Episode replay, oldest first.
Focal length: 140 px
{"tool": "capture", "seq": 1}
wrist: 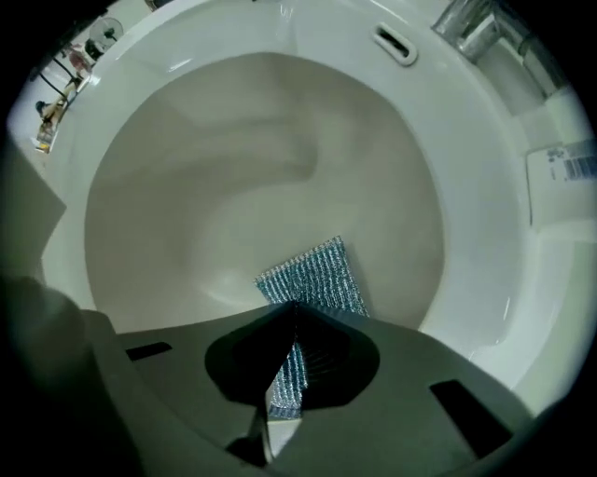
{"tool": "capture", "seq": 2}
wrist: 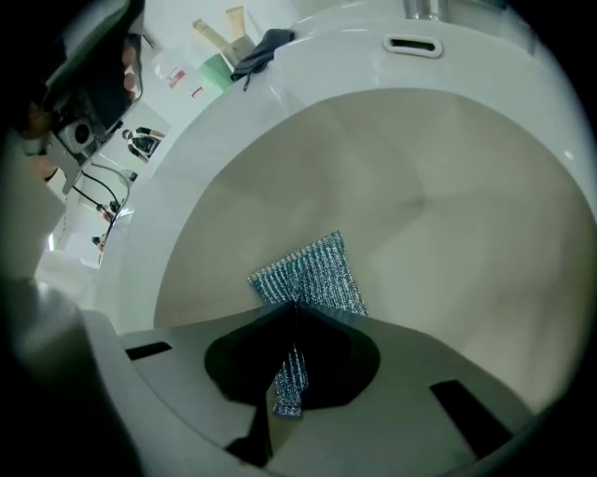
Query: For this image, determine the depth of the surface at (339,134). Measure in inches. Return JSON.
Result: {"result_in": 4.3}
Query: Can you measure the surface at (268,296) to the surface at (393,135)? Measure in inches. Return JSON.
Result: {"result_in": 7.2}
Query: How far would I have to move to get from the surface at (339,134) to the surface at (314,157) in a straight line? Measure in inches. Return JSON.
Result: {"result_in": 1.3}
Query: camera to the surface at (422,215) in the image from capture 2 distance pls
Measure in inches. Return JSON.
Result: {"result_in": 4.1}
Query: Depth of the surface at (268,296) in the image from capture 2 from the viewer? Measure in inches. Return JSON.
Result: {"result_in": 4.5}
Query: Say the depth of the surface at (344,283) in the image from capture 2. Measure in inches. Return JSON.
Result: {"result_in": 4.6}
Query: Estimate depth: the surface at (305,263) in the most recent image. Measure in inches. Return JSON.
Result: {"result_in": 4.7}
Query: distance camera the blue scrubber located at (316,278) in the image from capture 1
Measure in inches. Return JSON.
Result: {"result_in": 4.6}
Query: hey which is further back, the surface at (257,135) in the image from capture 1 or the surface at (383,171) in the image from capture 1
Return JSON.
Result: {"result": "surface at (257,135) in the image from capture 1"}
